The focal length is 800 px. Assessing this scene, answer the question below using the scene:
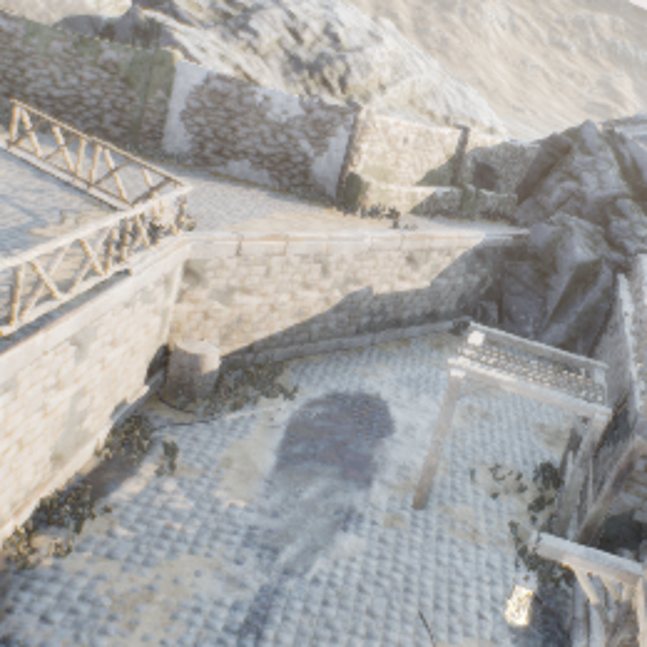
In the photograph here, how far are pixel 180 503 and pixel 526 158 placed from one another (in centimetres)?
2363

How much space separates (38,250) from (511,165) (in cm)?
2439

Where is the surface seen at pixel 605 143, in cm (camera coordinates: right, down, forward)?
(1119, -719, 2966)

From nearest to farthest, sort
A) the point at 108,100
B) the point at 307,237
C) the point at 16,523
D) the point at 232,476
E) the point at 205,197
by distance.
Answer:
the point at 16,523, the point at 232,476, the point at 307,237, the point at 205,197, the point at 108,100

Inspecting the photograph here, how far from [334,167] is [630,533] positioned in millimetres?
15184

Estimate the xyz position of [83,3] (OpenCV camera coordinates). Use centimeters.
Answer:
(-785, -1100, 2887)

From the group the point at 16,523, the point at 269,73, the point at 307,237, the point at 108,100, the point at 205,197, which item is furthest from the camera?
the point at 269,73

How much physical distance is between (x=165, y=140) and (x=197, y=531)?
1530 cm

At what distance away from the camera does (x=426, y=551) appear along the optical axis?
47.7 ft

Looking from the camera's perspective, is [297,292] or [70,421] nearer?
[70,421]

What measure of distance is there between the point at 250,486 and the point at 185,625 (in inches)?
151

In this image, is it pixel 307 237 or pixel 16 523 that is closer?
pixel 16 523

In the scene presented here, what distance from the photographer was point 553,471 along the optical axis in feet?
59.0

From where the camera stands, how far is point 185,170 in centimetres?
2501

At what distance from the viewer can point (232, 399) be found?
18401 millimetres

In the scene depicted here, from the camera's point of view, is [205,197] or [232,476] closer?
[232,476]

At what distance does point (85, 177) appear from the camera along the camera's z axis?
2004cm

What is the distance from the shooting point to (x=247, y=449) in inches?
663

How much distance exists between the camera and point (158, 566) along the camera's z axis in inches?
514

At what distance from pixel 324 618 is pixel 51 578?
3860mm

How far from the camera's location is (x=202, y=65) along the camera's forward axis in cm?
2529

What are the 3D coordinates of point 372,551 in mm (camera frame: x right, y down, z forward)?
(958, 3933, 14283)

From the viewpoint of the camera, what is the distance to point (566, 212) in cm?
2821
